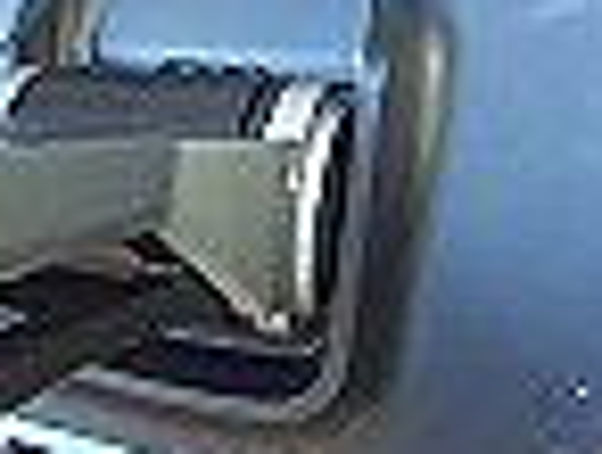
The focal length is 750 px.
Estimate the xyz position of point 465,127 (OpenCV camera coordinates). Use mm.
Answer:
(78, -49, 388)

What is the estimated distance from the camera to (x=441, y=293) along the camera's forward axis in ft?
1.26

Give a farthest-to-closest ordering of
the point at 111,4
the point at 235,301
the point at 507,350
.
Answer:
the point at 111,4, the point at 507,350, the point at 235,301

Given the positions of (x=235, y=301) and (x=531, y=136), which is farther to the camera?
(x=531, y=136)

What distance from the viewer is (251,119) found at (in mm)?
325

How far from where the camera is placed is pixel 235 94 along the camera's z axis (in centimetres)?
32.9

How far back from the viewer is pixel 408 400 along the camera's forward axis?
0.39 m

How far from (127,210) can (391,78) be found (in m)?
0.20

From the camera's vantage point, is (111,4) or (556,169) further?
(111,4)

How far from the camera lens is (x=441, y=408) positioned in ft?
1.26

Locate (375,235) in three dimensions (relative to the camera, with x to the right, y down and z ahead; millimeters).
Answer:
(35, 4, 387)

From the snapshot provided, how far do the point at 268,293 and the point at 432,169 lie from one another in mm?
116

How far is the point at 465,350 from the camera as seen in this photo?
15.12 inches

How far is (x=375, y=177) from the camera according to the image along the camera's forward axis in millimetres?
377

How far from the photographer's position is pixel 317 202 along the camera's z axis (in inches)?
12.97

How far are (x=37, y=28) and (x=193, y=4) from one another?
0.10m

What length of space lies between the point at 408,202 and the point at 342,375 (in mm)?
92

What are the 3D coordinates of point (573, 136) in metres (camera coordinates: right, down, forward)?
(0.125, -0.043, 0.383)

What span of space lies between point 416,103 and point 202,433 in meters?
0.21

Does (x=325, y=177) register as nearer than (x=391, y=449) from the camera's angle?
Yes

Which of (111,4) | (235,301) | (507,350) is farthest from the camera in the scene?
(111,4)

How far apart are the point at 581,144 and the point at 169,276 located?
0.21 meters

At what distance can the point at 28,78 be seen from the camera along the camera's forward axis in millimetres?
364
